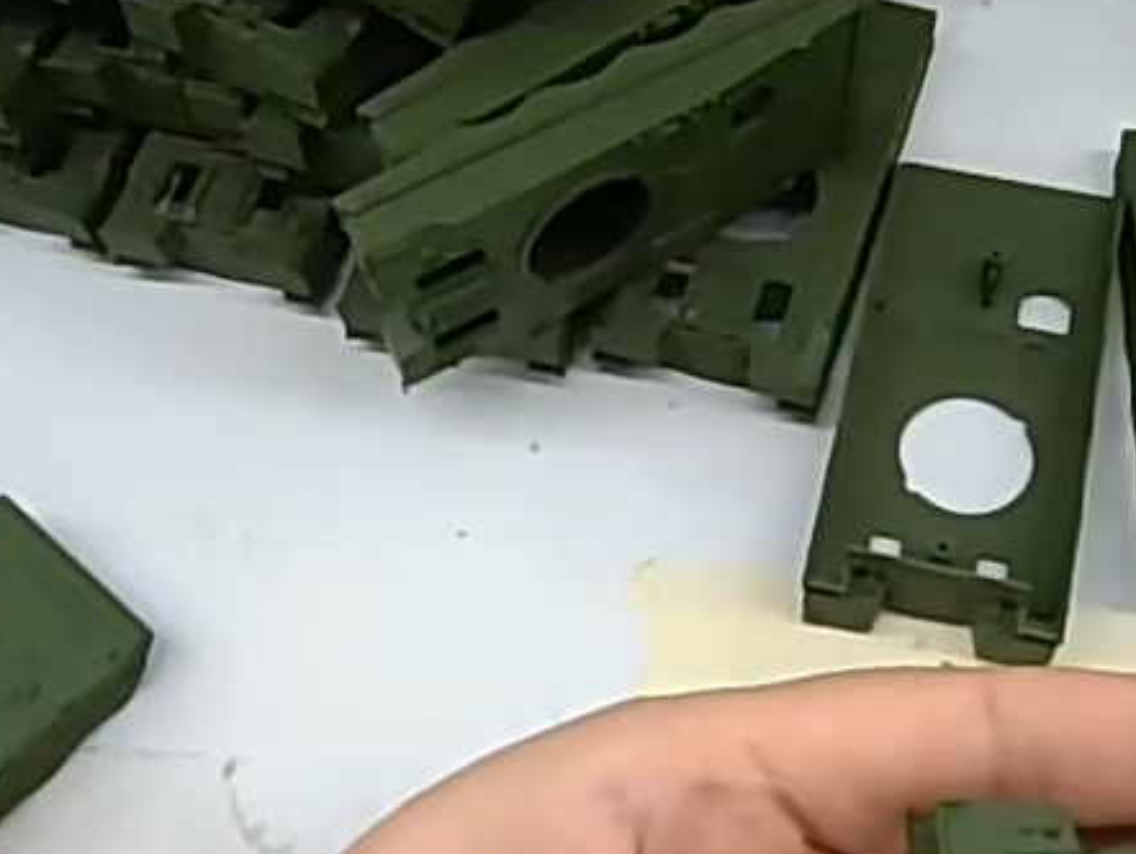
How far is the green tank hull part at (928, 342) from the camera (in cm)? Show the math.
Opposite edges: (1066, 190), (981, 658)
True size ≈ 9.4 cm
Apparent size = √((1066 - 981)² + (658 - 190)²) = 476 px
Focal length ≈ 1550 px
Distance = focal length · true size / apparent size = 1550 · 9.4 / 476 = 30.6 cm
